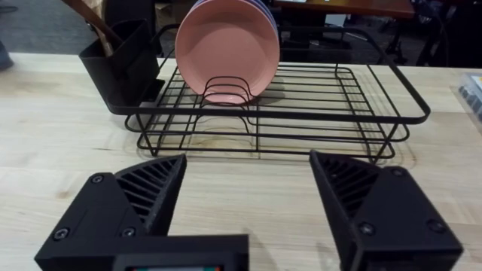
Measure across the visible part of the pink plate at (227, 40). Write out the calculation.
True span ≈ 17.6 cm
Opposite edges: (175, 51), (279, 51)
Span in the image = 279 - 175 = 104 px
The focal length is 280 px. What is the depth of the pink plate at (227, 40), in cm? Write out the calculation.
Distance from the camera = focal length * true span / span in the image = 280 * 17.6 / 104 = 47.4 cm
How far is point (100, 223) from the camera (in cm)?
12.2
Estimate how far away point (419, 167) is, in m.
0.390
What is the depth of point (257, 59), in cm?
48.3
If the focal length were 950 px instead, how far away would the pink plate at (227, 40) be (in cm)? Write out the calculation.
Distance from the camera = focal length * true span / span in the image = 950 * 17.6 / 104 = 160.8 cm
